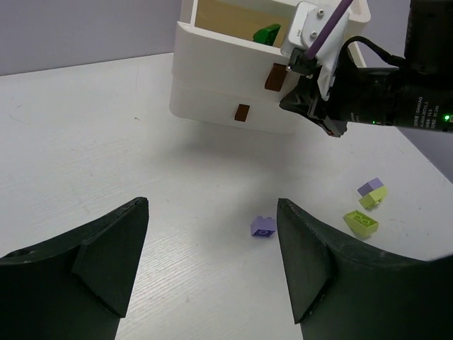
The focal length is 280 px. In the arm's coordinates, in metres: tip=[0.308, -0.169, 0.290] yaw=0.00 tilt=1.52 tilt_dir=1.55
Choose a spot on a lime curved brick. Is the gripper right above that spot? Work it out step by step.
Lime curved brick: at (361, 223)
Where the gripper would land: (167, 304)
Gap right in the image ~ 0.318 m
Gap up in the image ~ 0.138 m
Image right, in the arm's axes = (cos(yaw), sin(yaw)) = (cos(0.00), sin(0.00)) = (1.000, 0.000)
Image up, in the arm's axes = (-sin(yaw), cos(yaw)) = (0.000, 1.000)
Move = gap right * image right + gap up * image up = 0.318 * (1.000, 0.000) + 0.138 * (0.000, 1.000) = (0.318, 0.138) m
New position = tip + move = (0.308, -0.169) + (0.318, 0.138) = (0.626, -0.031) m
Length of the move = sqrt(0.318**2 + 0.138**2) = 0.347 m
Lined up (within 0.02 m)? 0.347 >= 0.02, so no
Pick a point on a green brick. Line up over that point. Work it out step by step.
Green brick: at (266, 35)
Where the gripper would land: (167, 304)
Gap right in the image ~ 0.087 m
Gap up in the image ~ 0.324 m
Image right, in the arm's axes = (cos(yaw), sin(yaw)) = (cos(0.00), sin(0.00)) = (1.000, 0.000)
Image up, in the arm's axes = (-sin(yaw), cos(yaw)) = (0.000, 1.000)
Move = gap right * image right + gap up * image up = 0.087 * (1.000, 0.000) + 0.324 * (0.000, 1.000) = (0.087, 0.324) m
New position = tip + move = (0.308, -0.169) + (0.087, 0.324) = (0.395, 0.155) m
Length of the move = sqrt(0.087**2 + 0.324**2) = 0.335 m
Already lined up (within 0.02 m)? 0.335 >= 0.02, so no
